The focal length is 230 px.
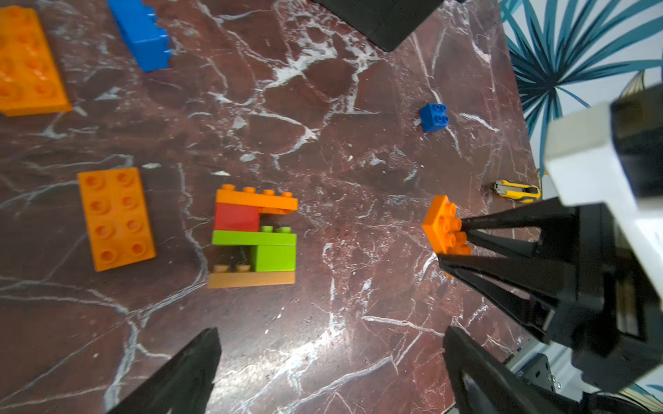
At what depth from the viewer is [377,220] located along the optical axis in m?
0.27

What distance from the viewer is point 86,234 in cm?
15.0

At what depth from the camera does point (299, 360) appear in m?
0.21

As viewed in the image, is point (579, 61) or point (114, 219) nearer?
point (114, 219)

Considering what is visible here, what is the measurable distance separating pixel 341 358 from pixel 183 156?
0.747 feet

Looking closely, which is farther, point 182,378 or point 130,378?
point 130,378

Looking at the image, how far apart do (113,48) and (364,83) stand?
0.740 ft

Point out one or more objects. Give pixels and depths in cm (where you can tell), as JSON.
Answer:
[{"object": "small blue brick", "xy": [433, 116], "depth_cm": 31.5}, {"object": "orange plate", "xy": [28, 61]}]

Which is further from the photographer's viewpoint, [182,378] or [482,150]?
[482,150]

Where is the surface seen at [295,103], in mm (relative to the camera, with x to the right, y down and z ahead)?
(-34, -94, 227)

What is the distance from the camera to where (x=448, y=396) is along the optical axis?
1.031 feet

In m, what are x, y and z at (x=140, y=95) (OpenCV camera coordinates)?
(-0.137, -0.076, 0.167)

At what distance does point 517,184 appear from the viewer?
1.411 ft

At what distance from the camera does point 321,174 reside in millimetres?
238

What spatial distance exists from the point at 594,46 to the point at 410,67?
45.9 centimetres

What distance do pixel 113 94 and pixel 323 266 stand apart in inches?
8.11

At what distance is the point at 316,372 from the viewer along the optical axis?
22.3cm

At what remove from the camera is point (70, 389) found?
0.14m
